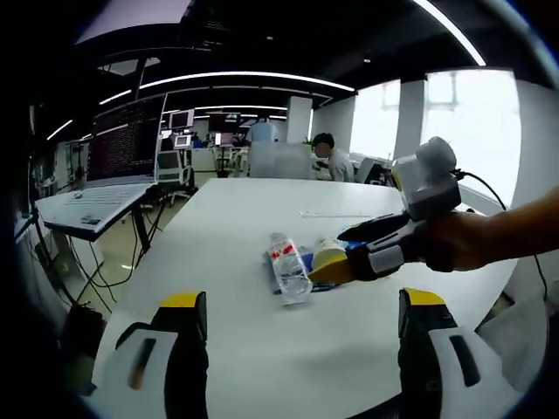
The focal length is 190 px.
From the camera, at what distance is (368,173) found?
8.460 feet

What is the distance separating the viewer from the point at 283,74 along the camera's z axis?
320.1 centimetres

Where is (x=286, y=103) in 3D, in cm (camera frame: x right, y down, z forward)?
(-35.8, -368.3, 528.6)

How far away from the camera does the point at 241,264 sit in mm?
368

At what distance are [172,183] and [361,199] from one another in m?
2.617

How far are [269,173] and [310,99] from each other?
494.5 cm

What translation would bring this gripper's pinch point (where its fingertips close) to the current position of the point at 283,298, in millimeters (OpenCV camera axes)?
(-21, 92, 172)

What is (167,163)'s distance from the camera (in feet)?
7.049

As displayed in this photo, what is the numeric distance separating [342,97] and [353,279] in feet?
18.471

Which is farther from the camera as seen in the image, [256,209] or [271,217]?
[256,209]

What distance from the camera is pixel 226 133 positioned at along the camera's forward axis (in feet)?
10.056

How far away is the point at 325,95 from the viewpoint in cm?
475.1

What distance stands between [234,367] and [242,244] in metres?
0.304

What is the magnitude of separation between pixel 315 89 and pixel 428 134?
364.8 centimetres

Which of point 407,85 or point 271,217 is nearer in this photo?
point 271,217

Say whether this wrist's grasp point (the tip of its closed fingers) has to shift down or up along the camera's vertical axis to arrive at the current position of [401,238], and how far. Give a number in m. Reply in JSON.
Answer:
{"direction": "up", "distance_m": 0.029}

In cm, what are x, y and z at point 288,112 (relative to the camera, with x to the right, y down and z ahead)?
(-25.1, -313.5, 499.7)

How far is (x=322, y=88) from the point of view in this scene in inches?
172.51

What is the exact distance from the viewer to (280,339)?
0.723 ft

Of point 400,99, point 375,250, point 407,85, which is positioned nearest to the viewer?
point 375,250

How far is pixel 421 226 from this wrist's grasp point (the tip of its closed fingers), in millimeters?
131

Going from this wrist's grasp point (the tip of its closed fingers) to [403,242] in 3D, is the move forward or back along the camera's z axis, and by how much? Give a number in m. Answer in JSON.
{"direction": "forward", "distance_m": 0.024}

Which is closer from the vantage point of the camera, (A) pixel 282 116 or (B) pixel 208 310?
(B) pixel 208 310

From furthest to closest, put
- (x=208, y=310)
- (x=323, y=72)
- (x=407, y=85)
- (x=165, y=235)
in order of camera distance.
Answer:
(x=323, y=72) > (x=407, y=85) > (x=165, y=235) > (x=208, y=310)

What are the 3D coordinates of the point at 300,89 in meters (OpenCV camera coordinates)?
(0.089, -3.679, 4.504)

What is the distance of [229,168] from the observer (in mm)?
3875

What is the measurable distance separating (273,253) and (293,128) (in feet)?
18.247
